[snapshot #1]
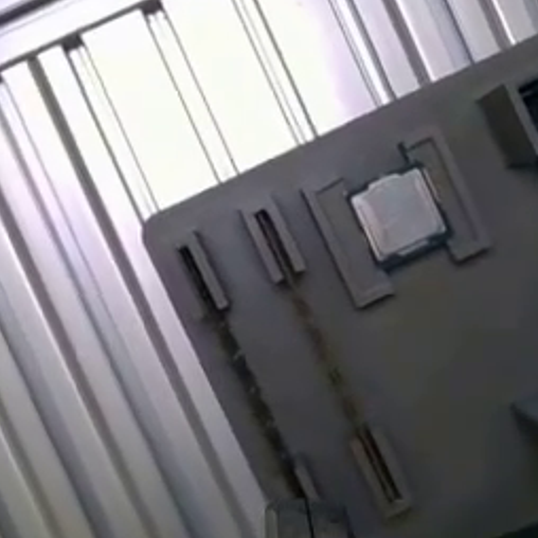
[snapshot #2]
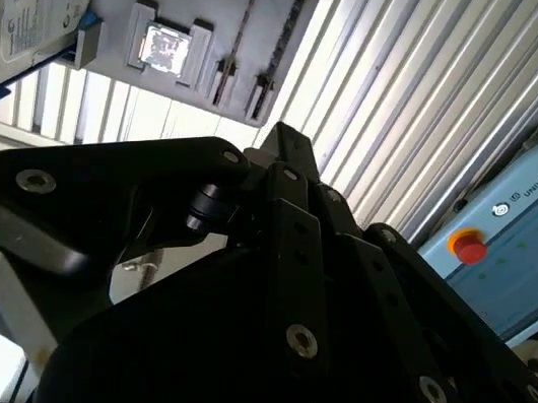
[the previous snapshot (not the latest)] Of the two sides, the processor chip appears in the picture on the right.
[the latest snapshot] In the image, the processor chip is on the left.
